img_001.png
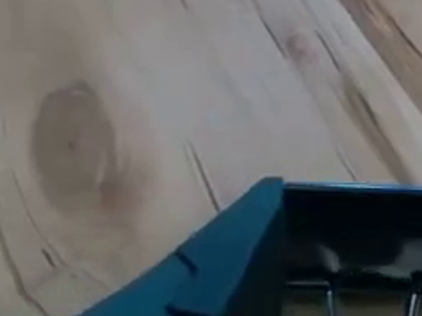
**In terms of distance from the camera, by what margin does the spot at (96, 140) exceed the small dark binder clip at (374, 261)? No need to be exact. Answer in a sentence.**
From the viewpoint, the spot at (96, 140) is farther than the small dark binder clip at (374, 261) by approximately 1 inch.

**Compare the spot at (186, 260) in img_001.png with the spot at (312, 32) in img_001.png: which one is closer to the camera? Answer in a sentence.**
Of the spot at (186, 260) in img_001.png and the spot at (312, 32) in img_001.png, the shallower in depth is the spot at (186, 260) in img_001.png.

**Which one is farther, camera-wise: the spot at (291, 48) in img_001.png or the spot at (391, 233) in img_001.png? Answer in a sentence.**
Comparing how far the spot at (291, 48) in img_001.png and the spot at (391, 233) in img_001.png are from the camera, the farther is the spot at (291, 48) in img_001.png.

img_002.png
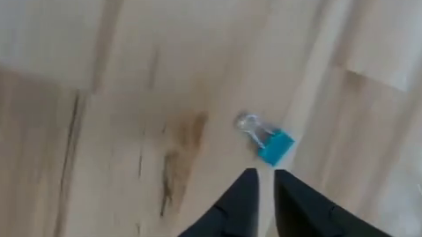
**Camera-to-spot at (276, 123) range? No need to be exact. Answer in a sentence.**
The distance from the camera to the spot at (276, 123) is 5 inches.

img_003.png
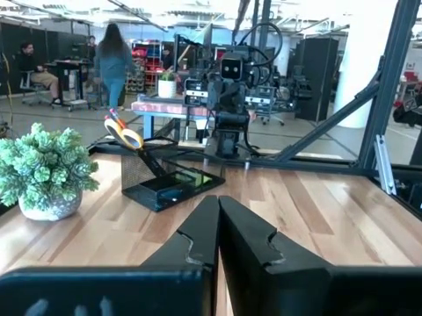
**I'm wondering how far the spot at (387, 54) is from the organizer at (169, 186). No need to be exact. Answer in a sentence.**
In the real scene, the organizer at (169, 186) and the spot at (387, 54) are separated by 23 inches, point to point.

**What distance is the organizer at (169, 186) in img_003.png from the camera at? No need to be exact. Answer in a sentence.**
The distance from the camera to the organizer at (169, 186) in img_003.png comes out to 22 inches.

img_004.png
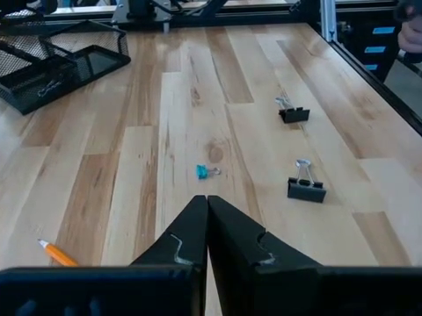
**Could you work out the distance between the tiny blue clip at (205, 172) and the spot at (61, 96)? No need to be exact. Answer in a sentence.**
The straight-line distance between the tiny blue clip at (205, 172) and the spot at (61, 96) is 10 inches.

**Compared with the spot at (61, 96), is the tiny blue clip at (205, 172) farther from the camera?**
Nope.

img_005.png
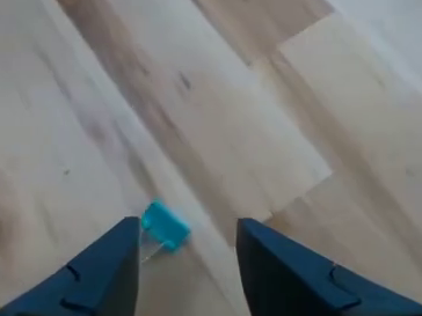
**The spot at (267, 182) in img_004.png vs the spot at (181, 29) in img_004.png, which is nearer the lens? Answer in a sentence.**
Comparing the spot at (267, 182) in img_004.png and the spot at (181, 29) in img_004.png, the smaller distance from the camera belongs to the spot at (267, 182) in img_004.png.

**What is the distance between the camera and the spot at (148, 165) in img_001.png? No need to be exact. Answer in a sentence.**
The distance from the camera to the spot at (148, 165) in img_001.png comes out to 5 inches.

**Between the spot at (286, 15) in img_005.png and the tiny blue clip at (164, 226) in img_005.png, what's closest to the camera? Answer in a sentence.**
From the camera's viewpoint, the closer of the spot at (286, 15) in img_005.png and the tiny blue clip at (164, 226) in img_005.png is the tiny blue clip at (164, 226) in img_005.png.

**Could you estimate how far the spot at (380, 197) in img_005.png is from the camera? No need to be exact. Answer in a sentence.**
The spot at (380, 197) in img_005.png appears at a camera distance of 5 inches.

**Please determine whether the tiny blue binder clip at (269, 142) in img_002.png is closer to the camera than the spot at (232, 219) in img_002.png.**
Nope.

